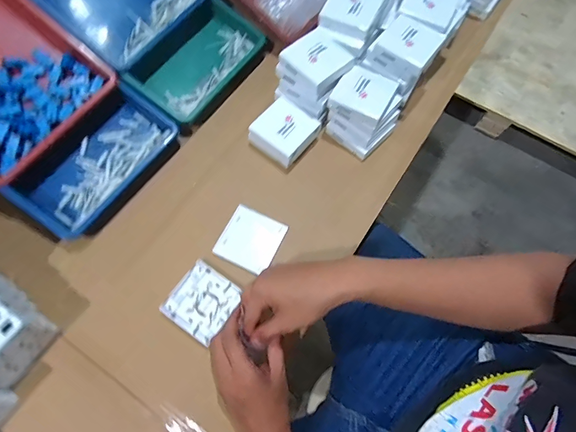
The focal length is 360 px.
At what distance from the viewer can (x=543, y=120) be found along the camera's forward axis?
1.450 meters

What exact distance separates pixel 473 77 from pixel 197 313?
149.5cm

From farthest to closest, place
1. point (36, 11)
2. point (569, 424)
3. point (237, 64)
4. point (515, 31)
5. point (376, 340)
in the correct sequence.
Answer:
point (515, 31)
point (237, 64)
point (36, 11)
point (376, 340)
point (569, 424)

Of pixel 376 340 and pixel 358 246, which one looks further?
pixel 358 246

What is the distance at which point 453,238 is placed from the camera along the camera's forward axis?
4.485ft

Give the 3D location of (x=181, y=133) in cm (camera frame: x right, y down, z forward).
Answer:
(-17.9, -13.8, 61.3)

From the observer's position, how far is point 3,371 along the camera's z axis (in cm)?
44.4

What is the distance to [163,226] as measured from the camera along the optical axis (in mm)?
608

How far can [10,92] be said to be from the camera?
0.535 meters

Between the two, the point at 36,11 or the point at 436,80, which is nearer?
the point at 36,11

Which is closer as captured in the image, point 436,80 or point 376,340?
point 376,340

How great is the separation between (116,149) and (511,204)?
1452 mm

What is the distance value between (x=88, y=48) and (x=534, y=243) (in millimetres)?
1562

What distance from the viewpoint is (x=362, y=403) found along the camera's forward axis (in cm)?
43.7

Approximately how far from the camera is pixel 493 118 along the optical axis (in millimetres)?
1484

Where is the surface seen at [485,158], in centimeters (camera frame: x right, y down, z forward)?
(81.0, -23.3, 149.3)

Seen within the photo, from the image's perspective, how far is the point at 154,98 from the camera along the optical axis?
1.963 ft

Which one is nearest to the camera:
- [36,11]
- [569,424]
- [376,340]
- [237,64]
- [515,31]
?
[569,424]

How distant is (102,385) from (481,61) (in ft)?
5.659

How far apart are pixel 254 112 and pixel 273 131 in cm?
7.1

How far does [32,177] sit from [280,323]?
1.417 feet

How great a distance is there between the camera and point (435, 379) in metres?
0.421

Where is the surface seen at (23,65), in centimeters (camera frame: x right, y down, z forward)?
(-40.1, -22.9, 55.5)
